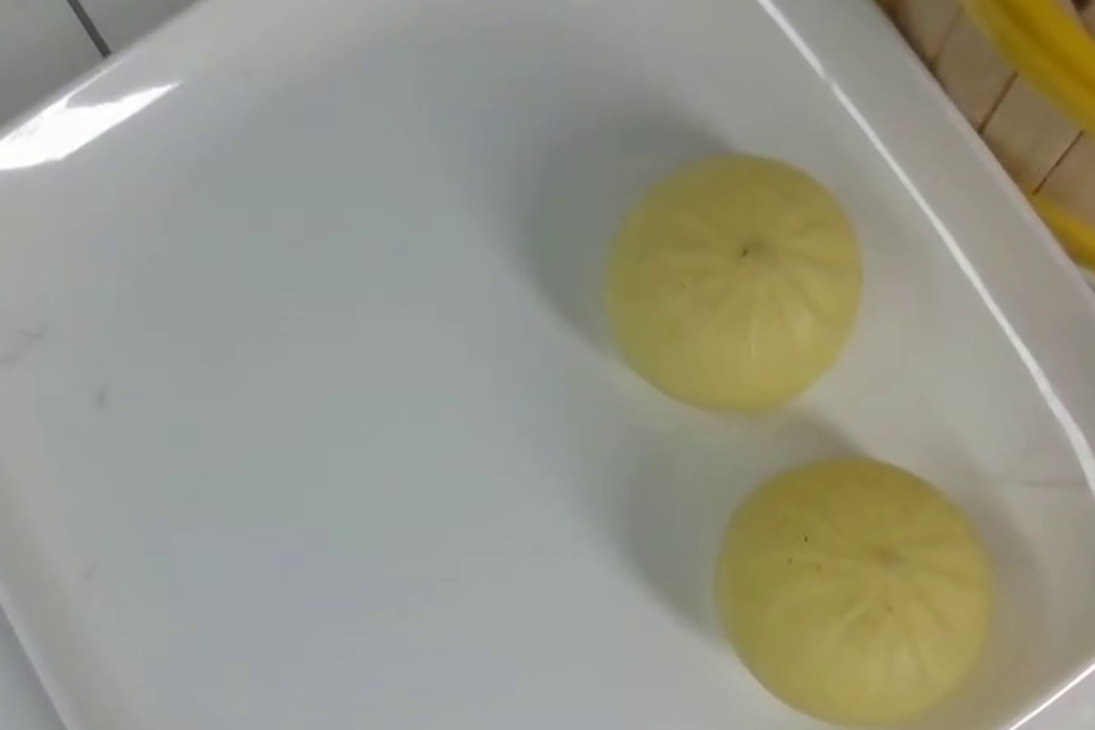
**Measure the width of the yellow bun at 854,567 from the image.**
Around 2.1 inches across.

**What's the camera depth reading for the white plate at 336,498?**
Approximately 14.3 inches.

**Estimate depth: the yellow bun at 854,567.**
11.8 inches from the camera.

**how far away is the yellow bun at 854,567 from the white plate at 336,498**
I'd say 4.8 inches.

